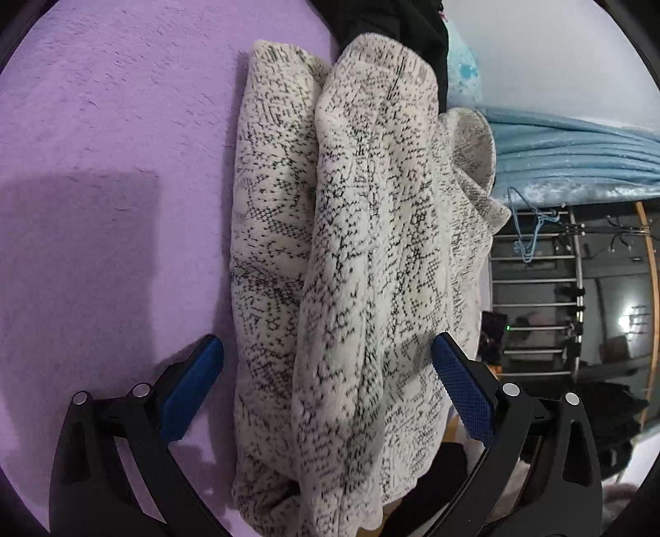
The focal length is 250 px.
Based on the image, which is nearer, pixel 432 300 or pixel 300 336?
pixel 300 336

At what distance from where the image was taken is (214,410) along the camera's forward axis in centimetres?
9.4

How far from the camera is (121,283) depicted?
0.069 meters

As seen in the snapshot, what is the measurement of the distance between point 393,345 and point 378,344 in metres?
0.016

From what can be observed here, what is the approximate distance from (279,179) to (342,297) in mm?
53

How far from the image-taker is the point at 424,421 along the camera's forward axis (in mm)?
106

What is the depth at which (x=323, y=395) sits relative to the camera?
0.068 metres

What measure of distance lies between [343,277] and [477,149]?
290 mm

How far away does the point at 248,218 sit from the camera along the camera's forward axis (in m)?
0.097

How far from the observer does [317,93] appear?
0.103 meters

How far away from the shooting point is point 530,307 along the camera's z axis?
1.057 m

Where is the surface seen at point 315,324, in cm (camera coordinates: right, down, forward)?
(-0.3, 1.6, 7.4)

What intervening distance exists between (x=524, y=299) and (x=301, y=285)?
4.879 feet

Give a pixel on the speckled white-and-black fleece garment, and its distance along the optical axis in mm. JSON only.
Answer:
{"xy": [350, 269], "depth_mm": 75}

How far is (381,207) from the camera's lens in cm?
9.4

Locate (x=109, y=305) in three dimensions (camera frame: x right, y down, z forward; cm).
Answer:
(-7.5, 1.2, 6.4)

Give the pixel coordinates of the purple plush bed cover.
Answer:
(103, 143)

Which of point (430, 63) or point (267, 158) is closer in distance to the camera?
point (267, 158)
